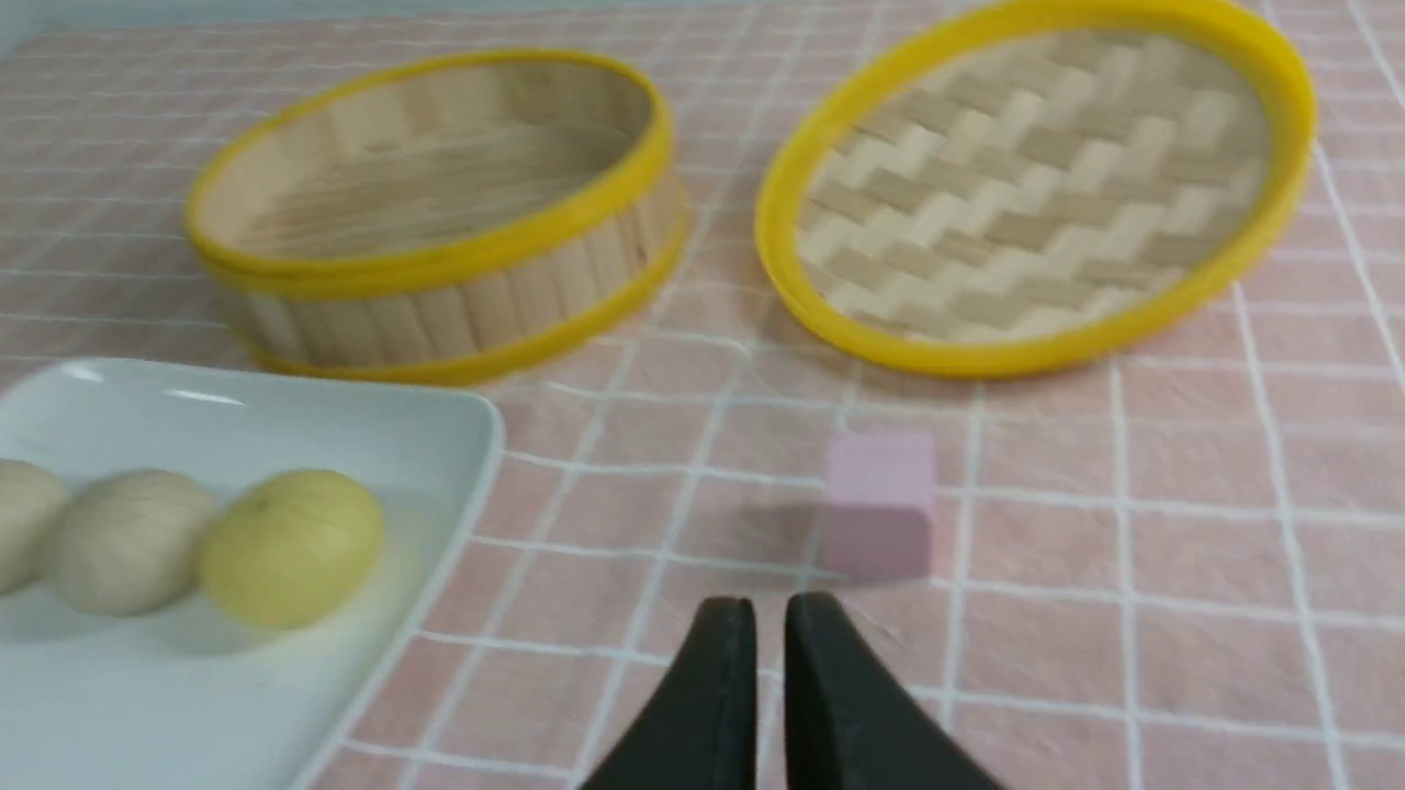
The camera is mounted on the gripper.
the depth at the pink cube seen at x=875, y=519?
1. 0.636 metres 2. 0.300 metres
2.
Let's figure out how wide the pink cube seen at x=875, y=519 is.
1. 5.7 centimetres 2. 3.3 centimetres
2.
